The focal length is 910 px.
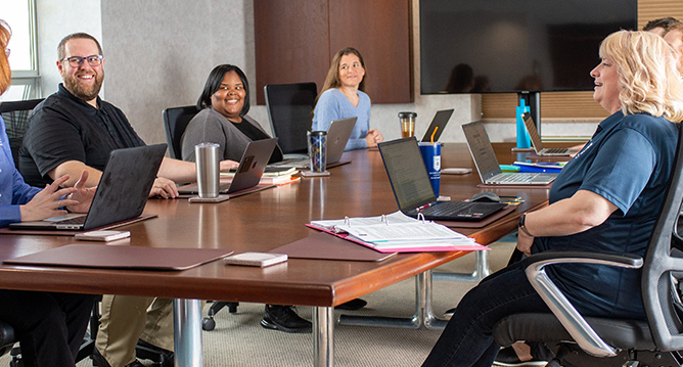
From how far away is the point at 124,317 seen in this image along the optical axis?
124 inches

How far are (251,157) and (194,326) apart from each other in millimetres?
1060

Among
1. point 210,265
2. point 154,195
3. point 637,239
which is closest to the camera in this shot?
point 210,265

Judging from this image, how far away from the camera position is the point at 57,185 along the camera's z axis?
2569mm

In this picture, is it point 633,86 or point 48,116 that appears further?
point 48,116

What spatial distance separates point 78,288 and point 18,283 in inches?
5.8

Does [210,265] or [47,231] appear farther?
[47,231]

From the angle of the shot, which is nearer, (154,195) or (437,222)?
(437,222)

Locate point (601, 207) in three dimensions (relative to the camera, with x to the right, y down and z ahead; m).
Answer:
(0.62, 0.06, 2.19)

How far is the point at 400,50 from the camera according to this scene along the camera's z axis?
6507mm

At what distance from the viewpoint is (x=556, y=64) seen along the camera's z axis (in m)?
6.07

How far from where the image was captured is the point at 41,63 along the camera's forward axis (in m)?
5.64

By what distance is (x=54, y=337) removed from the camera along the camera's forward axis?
2.36 meters

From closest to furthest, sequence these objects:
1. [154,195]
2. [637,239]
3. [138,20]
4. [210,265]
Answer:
[210,265], [637,239], [154,195], [138,20]

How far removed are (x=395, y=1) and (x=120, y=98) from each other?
2.08 meters

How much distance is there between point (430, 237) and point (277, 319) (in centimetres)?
211

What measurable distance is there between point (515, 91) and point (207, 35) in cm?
237

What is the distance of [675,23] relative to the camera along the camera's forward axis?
3.78m

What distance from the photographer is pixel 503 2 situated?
614 centimetres

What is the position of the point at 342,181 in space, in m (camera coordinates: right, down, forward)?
(0.00, -0.01, 3.35)

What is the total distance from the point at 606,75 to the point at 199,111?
7.74ft

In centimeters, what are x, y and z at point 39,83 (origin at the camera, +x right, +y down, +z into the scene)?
(-190, -63, 565)

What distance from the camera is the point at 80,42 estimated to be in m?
3.49
